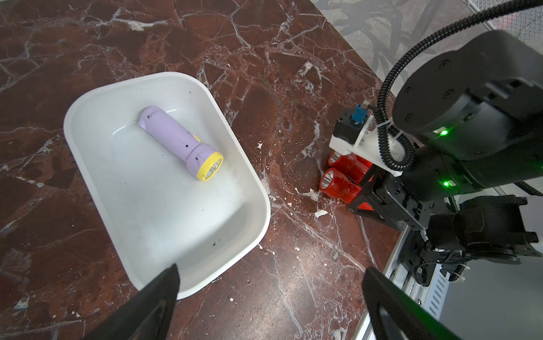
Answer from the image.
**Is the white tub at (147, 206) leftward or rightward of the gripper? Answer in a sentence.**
With the gripper as reference, the white tub at (147, 206) sits to the left.

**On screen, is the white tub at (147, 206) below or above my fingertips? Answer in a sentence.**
In the camera image, the white tub at (147, 206) is above the fingertips.

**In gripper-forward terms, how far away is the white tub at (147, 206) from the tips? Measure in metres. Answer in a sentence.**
The forward distance from the fingertips along the approach axis to the white tub at (147, 206) is 0.148 metres.

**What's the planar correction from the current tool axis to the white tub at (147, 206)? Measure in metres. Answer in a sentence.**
Move the gripper 0.167 metres to the left and 0.071 metres down.

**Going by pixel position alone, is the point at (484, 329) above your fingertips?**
No.

